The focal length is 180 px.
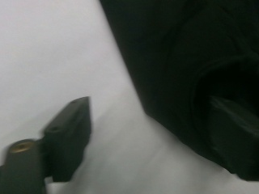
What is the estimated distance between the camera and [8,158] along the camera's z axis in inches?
2.28

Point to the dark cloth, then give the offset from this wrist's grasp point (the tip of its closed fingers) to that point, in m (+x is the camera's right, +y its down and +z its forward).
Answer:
(211, 73), offset (0.064, -0.029, 0.049)

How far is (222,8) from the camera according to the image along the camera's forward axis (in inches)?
8.30

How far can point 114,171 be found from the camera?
0.110m

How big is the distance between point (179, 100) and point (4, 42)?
0.478 feet

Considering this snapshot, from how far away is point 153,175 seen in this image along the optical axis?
11.2 cm

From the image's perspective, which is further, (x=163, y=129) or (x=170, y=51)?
(x=170, y=51)

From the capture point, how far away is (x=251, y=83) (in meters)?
0.170

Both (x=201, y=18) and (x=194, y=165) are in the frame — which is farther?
(x=201, y=18)

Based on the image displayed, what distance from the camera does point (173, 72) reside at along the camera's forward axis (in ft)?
0.485

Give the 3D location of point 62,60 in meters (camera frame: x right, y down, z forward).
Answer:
(-0.054, -0.030, 0.143)

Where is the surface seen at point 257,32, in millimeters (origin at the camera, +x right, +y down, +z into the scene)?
(153, -78, 206)

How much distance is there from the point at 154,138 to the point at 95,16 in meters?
0.132

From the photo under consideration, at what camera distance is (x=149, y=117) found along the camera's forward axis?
117 mm

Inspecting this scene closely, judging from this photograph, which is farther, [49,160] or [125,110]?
[125,110]

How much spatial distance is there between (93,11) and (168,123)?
0.137 m

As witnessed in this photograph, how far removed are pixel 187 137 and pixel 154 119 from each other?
0.91 inches

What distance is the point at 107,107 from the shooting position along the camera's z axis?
129mm
